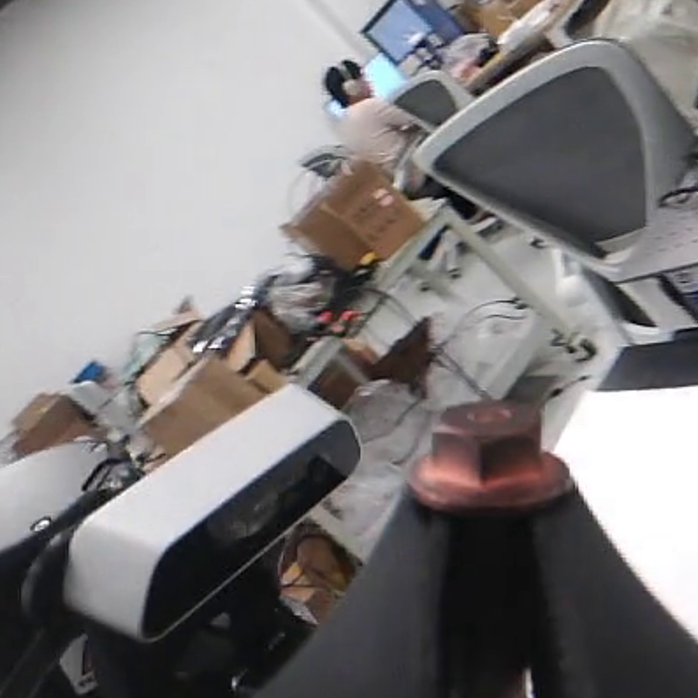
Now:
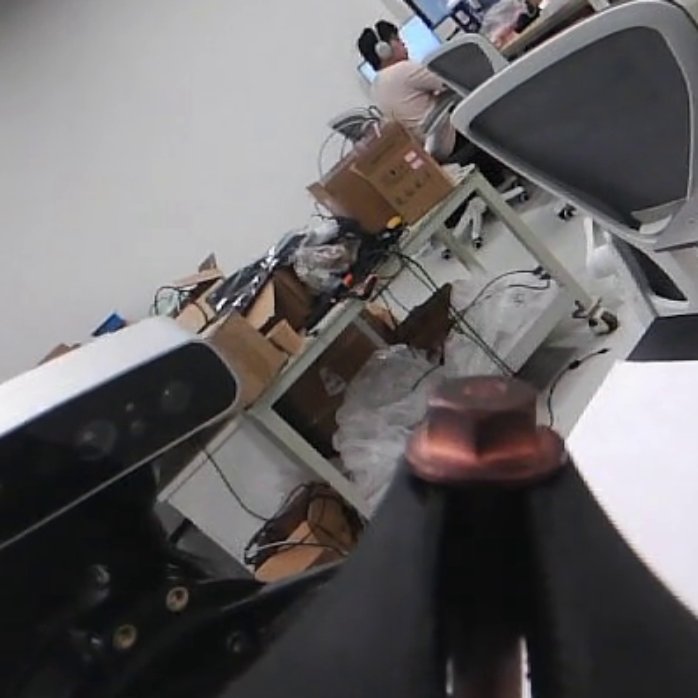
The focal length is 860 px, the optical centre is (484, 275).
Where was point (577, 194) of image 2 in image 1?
[543, 226]
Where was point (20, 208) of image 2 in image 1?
out of view
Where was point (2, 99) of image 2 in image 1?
out of view
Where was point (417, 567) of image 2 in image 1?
on the gripper
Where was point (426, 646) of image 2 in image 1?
on the gripper
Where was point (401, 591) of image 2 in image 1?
on the gripper
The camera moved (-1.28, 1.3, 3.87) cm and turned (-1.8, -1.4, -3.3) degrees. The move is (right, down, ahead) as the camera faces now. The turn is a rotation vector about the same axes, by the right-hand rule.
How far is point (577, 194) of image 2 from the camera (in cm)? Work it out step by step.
Same point in image 1: (543, 226)
Lens distortion: small
Without the rotation = (543, 226) rotated by (1.8, 1.4, 3.3) degrees = (568, 203)
Disparity in x = 568 - 577 = -9 px, too small to triangulate
Depth by eye ~ 123.3 cm
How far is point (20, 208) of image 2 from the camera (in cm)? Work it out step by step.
Same point in image 1: out of view, so can't triangulate
Depth by eye ~ 335.2 cm
